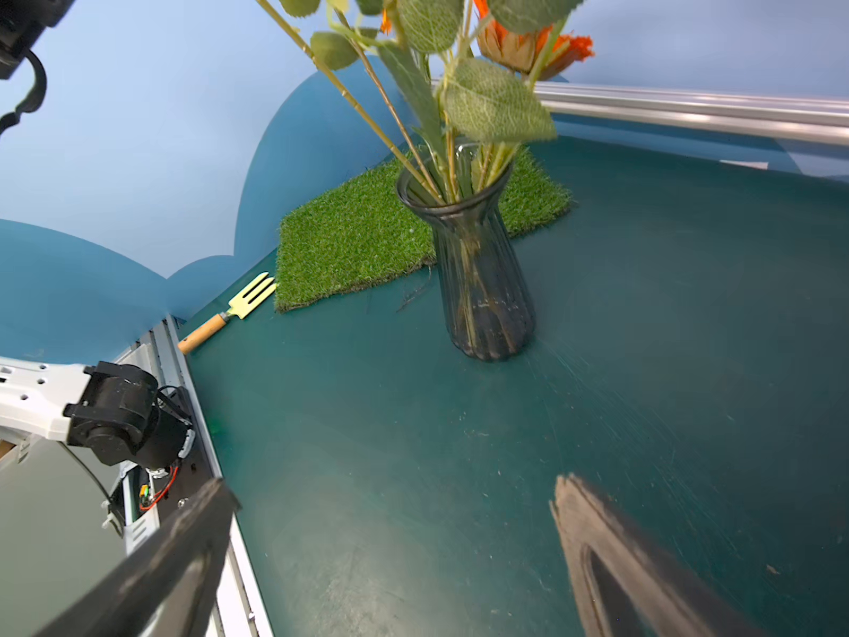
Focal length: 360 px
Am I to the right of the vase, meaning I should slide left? No
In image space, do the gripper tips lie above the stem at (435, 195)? No.
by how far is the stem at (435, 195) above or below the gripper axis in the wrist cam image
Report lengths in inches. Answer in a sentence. The TCP, moving up or down in the tool frame to center on the stem at (435, 195), needs to go 1.1 inches up.
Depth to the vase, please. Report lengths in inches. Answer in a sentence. Seen from the camera, the vase lies at a depth of 14.1 inches.
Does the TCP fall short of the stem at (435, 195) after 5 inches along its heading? Yes
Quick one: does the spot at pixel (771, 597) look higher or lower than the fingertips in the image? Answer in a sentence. In the image, the spot at pixel (771, 597) appears lower than the fingertips.
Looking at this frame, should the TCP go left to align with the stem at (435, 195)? No
